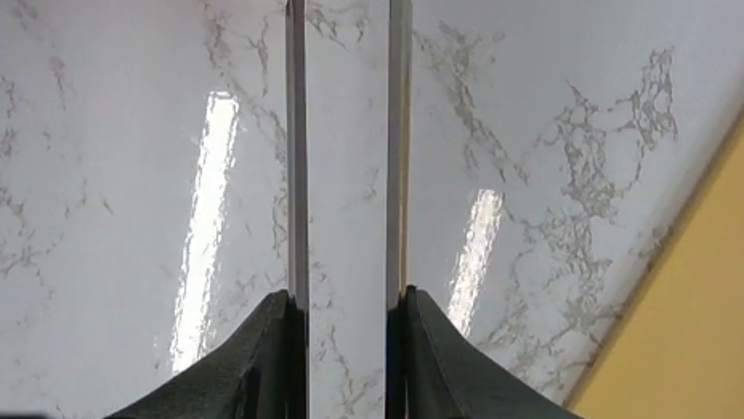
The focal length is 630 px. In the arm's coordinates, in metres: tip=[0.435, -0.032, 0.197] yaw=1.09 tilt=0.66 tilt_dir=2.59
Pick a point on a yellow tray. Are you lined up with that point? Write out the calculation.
Yellow tray: pixel (738, 331)
Where the gripper would land if it went straight down: (334, 184)
Gap right in the image ≈ 0.232 m
Gap up in the image ≈ -0.089 m
Image right, in the arm's axes = (cos(yaw), sin(yaw)) = (cos(1.09), sin(1.09)) = (0.462, 0.887)
Image up, in the arm's axes = (-sin(yaw), cos(yaw)) = (-0.887, 0.462)
Move = gap right * image right + gap up * image up = 0.232 * (0.462, 0.887) + (-0.089) * (-0.887, 0.462) = (0.186, 0.165) m
Goal = tip + move = (0.435, -0.032) + (0.186, 0.165) = (0.621, 0.133) m
Distance to move = sqrt(0.186^2 + 0.165^2) = 0.249 m
Lined up (within 0.02 m)? 0.249 >= 0.02, so no
